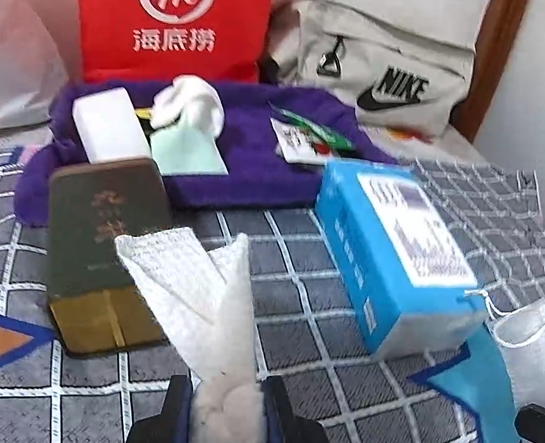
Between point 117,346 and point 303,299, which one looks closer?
point 117,346

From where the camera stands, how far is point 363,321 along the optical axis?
26.2 centimetres

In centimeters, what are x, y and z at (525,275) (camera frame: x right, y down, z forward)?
(28.7, 4.6, 36.7)

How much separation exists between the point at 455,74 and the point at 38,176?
599 mm

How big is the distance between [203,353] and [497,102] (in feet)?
2.716

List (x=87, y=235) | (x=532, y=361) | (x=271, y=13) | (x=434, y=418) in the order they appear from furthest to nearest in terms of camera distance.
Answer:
(x=271, y=13) > (x=434, y=418) > (x=87, y=235) > (x=532, y=361)

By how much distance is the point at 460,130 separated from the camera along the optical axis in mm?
777

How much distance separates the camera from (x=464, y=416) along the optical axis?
22.5cm

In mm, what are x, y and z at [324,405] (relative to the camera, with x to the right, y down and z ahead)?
(34, 110, 216)

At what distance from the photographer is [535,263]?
39.1 cm

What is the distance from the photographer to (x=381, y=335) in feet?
0.774

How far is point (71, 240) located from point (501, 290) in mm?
362

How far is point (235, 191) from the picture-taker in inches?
12.49

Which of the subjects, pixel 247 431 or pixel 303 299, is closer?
pixel 247 431

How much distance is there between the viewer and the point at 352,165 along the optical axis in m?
0.322

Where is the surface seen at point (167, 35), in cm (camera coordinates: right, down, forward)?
(-11.7, -22.8, 41.9)

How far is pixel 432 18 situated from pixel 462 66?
14.1cm

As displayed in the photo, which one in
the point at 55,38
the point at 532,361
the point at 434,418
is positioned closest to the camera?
the point at 532,361

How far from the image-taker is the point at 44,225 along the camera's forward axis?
0.272 meters

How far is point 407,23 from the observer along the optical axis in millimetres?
509

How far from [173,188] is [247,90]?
0.232 m

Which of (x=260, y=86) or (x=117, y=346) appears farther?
(x=260, y=86)

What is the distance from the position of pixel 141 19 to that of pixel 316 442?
0.459m
